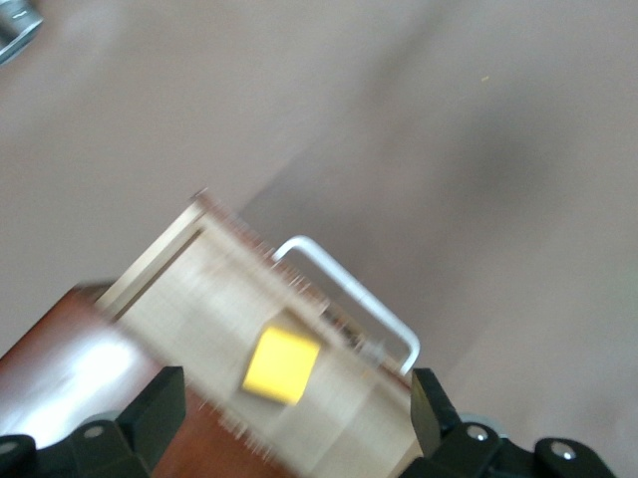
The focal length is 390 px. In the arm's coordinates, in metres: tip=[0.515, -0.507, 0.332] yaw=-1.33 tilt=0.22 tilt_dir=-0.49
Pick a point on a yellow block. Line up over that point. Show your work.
Yellow block: pixel (284, 358)
Going straight down, the gripper lands at: (282, 330)
Offset right in the image ≈ 0.002 m
Offset up in the image ≈ -0.022 m
Image right, in the arm's axes = (cos(yaw), sin(yaw)) = (cos(-1.33), sin(-1.33)) = (0.238, -0.971)
Image up, in the arm's axes = (-sin(yaw), cos(yaw)) = (0.971, 0.238)
Move = offset right × image right + offset up × image up = 0.002 × (0.238, -0.971) + (-0.022) × (0.971, 0.238) = (-0.021, -0.007) m
Target = tip + move = (0.515, -0.507) + (-0.021, -0.007) = (0.494, -0.514) m
Length of the move = √((-0.021)² + (-0.007)²) = 0.022 m
Lined up to begin with (within 0.02 m)? 0.022 ≥ 0.02, so no
